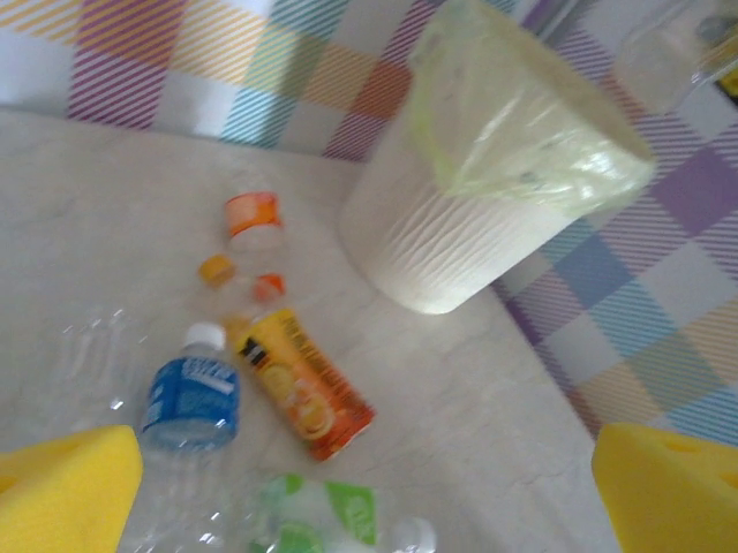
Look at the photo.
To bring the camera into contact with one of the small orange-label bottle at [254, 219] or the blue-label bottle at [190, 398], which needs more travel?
the small orange-label bottle
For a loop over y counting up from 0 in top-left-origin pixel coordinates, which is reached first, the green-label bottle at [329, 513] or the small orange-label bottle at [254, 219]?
the small orange-label bottle
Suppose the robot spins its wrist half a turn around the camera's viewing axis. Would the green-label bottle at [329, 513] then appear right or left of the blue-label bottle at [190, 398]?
left
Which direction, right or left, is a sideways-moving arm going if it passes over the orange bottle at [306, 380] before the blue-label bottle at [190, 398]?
left
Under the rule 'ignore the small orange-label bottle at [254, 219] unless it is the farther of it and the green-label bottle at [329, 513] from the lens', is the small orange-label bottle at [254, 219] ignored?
no
